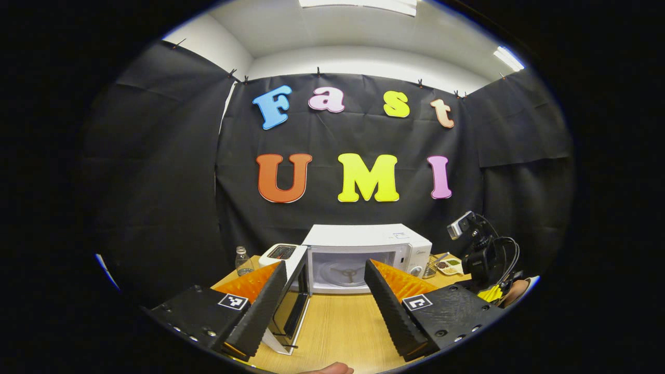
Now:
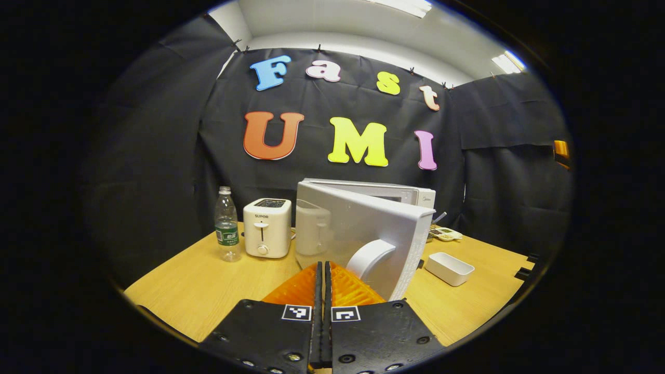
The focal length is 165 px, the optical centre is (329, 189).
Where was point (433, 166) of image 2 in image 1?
[447, 194]
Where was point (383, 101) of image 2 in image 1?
[392, 127]
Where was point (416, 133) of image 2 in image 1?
[429, 159]
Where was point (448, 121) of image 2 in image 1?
[464, 136]
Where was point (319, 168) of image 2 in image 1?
[330, 208]
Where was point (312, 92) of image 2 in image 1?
[317, 127]
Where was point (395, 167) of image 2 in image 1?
[407, 199]
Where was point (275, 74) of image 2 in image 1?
[278, 109]
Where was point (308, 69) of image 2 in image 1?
[311, 101]
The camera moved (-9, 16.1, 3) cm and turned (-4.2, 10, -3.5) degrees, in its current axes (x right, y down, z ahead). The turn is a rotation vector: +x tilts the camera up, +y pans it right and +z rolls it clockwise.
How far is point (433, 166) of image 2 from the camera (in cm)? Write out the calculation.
Match in image 1: (447, 194)
Lens distortion: too large to triangulate
Estimated depth ≈ 88.5 cm
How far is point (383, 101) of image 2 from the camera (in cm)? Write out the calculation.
Match in image 1: (392, 127)
Lens distortion: too large to triangulate
Estimated depth ≈ 84.5 cm
